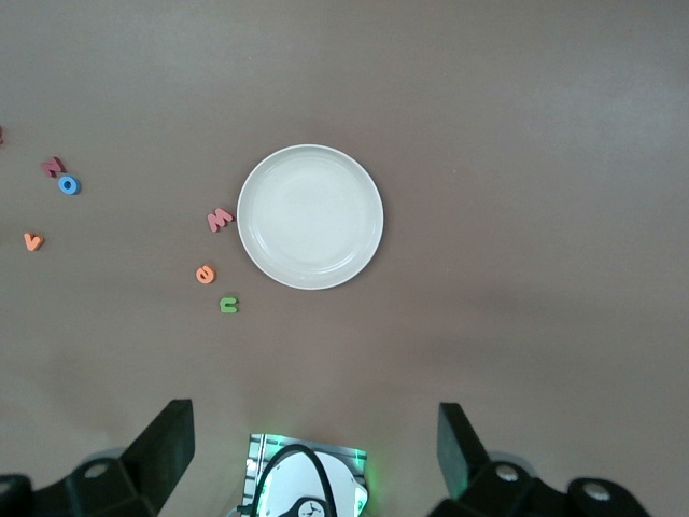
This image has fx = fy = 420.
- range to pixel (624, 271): 596 millimetres
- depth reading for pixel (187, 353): 653 millimetres
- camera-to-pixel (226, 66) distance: 539 millimetres
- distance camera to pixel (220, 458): 704 millimetres
